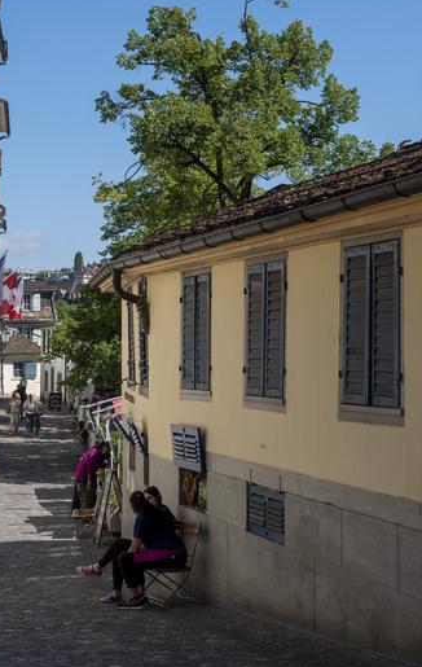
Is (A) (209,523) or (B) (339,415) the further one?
(A) (209,523)

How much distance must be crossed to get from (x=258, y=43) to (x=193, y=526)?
1861 cm

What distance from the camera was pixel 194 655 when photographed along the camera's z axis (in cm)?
1221

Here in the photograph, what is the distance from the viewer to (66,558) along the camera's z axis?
2195 cm

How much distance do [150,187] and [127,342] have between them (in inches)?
420

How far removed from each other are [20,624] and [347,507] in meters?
4.20

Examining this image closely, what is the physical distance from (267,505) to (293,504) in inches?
36.8

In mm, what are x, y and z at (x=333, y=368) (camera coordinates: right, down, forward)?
(1121, 318, 12341)

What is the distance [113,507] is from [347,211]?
14.6 m

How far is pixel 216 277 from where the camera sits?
16.2m

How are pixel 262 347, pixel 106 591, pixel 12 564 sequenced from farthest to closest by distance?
1. pixel 12 564
2. pixel 106 591
3. pixel 262 347

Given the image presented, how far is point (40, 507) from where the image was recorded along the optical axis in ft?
105

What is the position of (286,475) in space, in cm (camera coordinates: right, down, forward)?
(76, 142, 1364)

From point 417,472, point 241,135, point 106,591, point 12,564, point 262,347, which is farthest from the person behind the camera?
point 241,135

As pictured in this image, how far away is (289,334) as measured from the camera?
533 inches

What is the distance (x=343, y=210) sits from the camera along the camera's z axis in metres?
11.1

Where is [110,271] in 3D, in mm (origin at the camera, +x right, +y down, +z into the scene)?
(-1567, -974, 21048)

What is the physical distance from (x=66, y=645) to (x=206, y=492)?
13.7 ft

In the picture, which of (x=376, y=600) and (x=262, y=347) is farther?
(x=262, y=347)

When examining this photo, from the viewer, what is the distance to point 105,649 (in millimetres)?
12629

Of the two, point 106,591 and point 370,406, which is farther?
point 106,591

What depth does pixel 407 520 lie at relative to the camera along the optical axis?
1073cm

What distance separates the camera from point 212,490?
1637cm
